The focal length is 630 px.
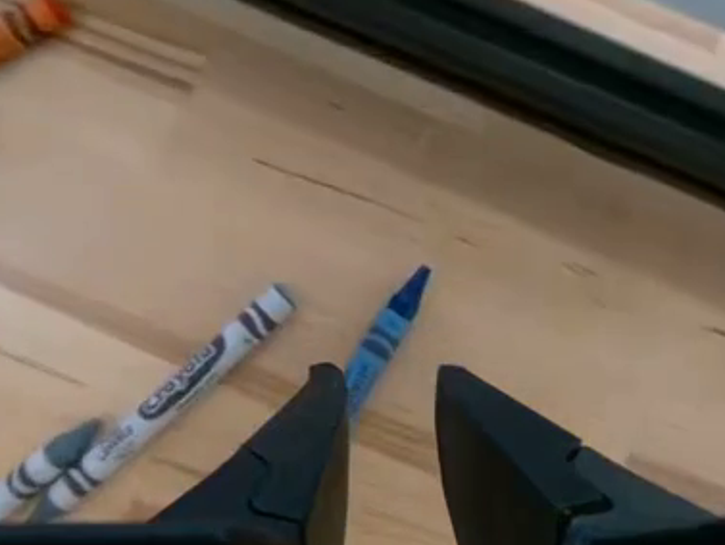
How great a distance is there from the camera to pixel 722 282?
0.17 metres

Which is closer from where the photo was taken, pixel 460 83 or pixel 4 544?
pixel 4 544

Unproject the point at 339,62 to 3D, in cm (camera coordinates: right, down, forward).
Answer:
(-0.6, -5.6, 16.6)

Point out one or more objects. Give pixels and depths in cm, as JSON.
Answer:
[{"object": "blue crayon", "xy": [385, 332], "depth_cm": 16.0}, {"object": "grey crayon", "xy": [185, 386], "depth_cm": 15.9}]

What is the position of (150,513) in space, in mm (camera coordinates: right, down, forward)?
(-56, 63, 160)

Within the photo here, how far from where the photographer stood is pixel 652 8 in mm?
163

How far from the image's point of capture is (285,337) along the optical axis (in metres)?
0.16

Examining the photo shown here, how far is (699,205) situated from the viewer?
16.8 centimetres

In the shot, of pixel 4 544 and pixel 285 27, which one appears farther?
pixel 285 27

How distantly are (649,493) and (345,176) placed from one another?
11.7cm

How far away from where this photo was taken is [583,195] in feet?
0.55

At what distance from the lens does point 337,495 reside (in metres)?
0.08

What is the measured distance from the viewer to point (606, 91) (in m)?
0.15

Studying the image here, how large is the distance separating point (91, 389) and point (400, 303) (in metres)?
0.09

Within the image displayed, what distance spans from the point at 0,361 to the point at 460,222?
127 millimetres

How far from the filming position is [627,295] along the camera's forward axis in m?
0.17

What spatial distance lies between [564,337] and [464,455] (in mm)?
88
